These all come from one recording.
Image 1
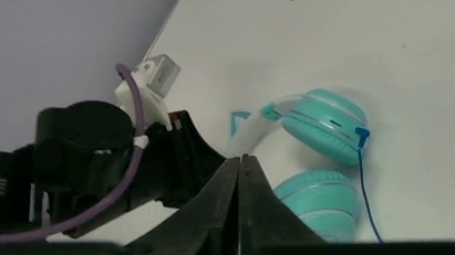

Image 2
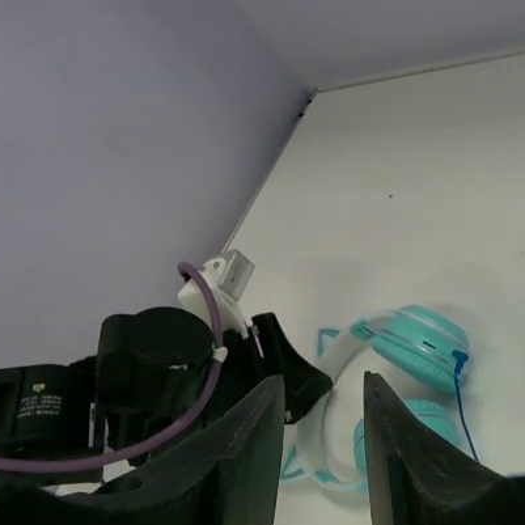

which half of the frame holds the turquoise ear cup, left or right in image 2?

right

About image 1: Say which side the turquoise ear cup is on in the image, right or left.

right

